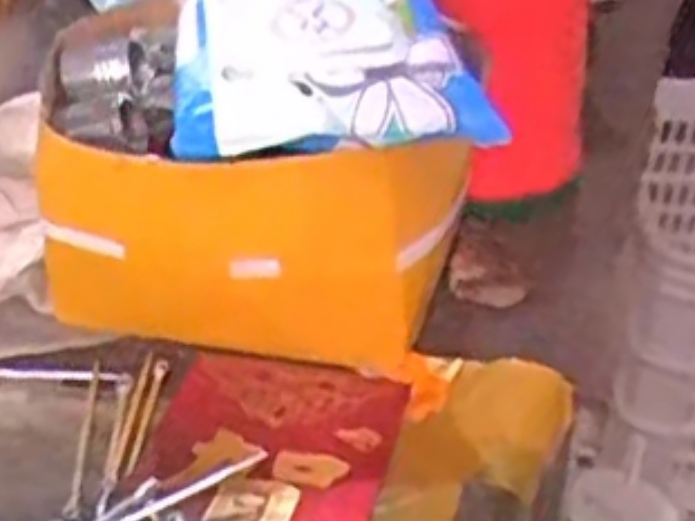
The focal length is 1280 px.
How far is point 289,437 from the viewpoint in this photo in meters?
0.474

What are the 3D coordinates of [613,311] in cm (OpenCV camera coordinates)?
(24.2, 4.7, 117.9)

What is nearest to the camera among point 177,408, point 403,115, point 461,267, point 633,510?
point 403,115

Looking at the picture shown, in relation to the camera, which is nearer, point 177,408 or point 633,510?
point 177,408

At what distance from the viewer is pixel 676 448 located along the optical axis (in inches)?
51.23

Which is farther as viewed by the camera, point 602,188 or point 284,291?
point 602,188

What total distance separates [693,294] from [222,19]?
0.798m

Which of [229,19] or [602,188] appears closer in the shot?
[229,19]

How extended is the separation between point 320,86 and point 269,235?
6.0 cm

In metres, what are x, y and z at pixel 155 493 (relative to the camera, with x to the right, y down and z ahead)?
(-0.066, 0.080, 0.439)

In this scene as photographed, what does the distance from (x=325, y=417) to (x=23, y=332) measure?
0.139 metres

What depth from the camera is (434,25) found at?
48.8 cm

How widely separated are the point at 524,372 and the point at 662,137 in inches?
43.69

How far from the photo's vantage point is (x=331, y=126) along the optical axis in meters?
0.438

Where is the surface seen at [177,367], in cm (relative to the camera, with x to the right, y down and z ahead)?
(-6.9, 4.3, 51.4)

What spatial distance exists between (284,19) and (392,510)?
0.181m

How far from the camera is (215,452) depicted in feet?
1.521

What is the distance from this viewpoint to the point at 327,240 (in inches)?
18.25

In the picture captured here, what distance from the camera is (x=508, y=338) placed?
55.7 cm

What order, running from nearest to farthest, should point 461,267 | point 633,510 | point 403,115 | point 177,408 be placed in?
point 403,115, point 177,408, point 461,267, point 633,510

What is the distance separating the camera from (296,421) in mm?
480

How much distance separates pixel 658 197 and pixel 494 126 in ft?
4.014

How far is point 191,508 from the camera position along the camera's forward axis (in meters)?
0.442
